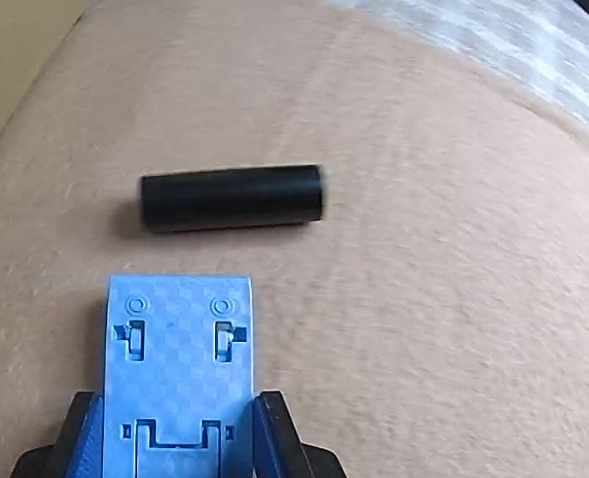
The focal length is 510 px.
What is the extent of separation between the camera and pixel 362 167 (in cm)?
16.7

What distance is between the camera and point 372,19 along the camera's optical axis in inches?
7.98

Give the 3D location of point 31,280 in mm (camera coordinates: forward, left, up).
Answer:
(134, 75, -12)

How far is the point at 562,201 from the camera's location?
17.6 centimetres

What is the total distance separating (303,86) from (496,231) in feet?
0.274

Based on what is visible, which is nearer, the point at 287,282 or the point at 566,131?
the point at 287,282

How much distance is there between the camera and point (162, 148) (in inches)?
6.29

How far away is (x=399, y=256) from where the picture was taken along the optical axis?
15.5 cm

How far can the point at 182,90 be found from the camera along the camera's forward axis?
172mm

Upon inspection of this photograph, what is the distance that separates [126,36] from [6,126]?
0.059 metres

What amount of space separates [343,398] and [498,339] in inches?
2.09

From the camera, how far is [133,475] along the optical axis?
0.349 ft

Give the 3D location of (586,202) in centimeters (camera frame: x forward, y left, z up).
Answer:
(17.8, -11.6, 1.6)

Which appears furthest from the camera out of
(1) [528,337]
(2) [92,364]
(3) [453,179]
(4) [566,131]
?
(4) [566,131]

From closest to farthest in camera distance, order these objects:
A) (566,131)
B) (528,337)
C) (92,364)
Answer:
1. (92,364)
2. (528,337)
3. (566,131)

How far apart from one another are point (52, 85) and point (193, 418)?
129mm

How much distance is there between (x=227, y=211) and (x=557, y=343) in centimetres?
11.3

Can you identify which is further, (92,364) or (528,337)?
(528,337)

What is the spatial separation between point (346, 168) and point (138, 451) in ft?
0.350

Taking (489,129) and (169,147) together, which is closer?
(169,147)

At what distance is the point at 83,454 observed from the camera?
87 mm

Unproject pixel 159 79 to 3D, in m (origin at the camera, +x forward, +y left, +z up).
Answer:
(0.173, 0.046, 0.058)

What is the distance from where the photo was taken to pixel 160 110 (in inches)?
6.57
